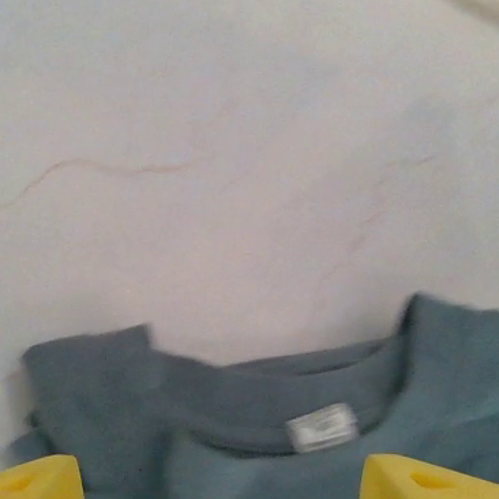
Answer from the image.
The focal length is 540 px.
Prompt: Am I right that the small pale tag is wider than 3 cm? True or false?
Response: False.

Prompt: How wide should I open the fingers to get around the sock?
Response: I can't spot any sock.

